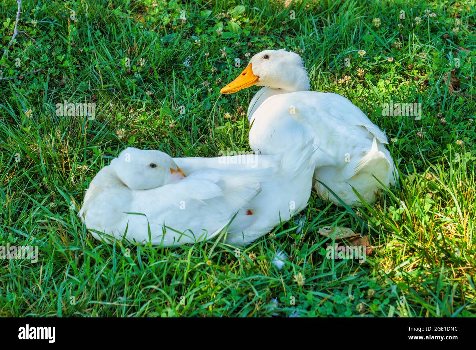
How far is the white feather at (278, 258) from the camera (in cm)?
271.5
